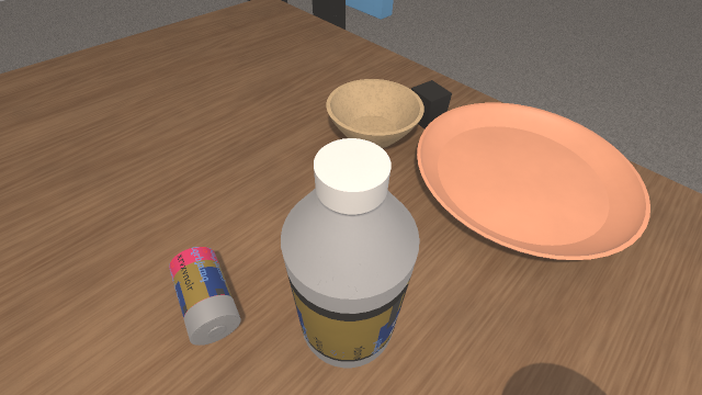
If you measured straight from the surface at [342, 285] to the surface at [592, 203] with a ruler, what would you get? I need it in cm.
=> 29.4
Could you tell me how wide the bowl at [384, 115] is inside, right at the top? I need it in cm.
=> 9.6
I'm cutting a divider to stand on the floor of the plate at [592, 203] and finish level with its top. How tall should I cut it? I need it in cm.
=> 1.7
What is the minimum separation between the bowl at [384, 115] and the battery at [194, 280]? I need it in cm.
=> 16.6
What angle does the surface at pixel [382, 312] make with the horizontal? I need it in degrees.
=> 90
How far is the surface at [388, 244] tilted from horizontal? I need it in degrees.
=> 56
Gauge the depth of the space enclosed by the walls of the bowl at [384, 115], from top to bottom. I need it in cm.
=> 3.4
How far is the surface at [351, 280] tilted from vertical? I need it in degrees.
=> 34
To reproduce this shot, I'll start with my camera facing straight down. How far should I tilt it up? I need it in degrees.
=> 41
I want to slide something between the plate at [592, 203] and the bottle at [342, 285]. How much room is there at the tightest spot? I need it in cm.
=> 8.5
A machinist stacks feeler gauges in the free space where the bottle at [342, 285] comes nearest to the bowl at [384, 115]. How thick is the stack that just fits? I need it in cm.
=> 13.1
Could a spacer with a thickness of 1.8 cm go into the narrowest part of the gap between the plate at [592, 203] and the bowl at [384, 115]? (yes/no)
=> No.
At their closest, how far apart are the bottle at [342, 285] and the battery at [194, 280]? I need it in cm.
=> 4.0
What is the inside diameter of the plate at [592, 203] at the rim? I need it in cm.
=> 20.5
